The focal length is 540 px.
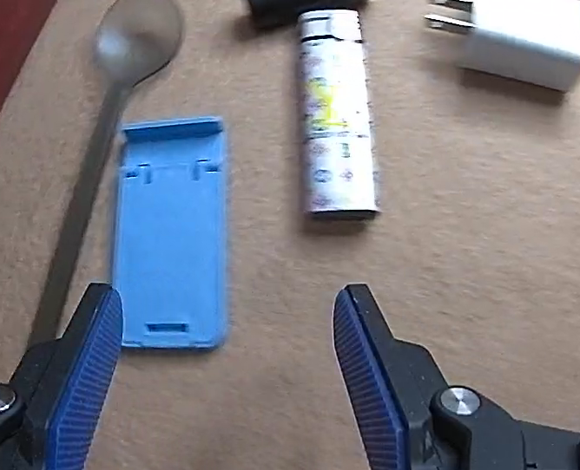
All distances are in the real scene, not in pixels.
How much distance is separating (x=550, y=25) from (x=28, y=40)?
214 millimetres

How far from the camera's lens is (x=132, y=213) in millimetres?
176

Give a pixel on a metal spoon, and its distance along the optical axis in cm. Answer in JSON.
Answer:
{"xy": [110, 113], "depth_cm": 19.0}

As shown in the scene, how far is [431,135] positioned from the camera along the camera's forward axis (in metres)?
0.184

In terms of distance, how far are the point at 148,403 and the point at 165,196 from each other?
69mm

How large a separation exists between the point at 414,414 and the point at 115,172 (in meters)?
0.142

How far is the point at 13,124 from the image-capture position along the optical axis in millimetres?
193

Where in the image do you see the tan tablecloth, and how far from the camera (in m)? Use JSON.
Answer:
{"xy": [571, 293], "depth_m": 0.165}

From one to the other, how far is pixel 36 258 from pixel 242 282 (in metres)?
0.075

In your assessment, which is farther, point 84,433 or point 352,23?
point 352,23

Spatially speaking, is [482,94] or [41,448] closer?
[41,448]

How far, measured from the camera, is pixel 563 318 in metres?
0.162

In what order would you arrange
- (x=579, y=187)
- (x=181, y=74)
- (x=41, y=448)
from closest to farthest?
(x=41, y=448), (x=579, y=187), (x=181, y=74)

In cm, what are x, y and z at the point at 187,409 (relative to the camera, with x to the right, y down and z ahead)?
(-3.0, 5.5, 16.0)

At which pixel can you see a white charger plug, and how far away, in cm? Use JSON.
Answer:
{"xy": [523, 31], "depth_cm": 17.0}

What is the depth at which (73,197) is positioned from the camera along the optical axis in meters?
0.181

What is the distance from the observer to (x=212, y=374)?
6.41 inches

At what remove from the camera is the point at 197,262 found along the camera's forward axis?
17.0cm

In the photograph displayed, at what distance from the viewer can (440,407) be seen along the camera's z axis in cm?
8.2

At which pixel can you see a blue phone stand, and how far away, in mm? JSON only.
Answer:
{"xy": [174, 232], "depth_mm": 173}

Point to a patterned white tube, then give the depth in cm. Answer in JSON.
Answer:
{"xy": [337, 120], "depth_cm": 17.6}

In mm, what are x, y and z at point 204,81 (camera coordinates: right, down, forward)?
(-32, -58, 195)
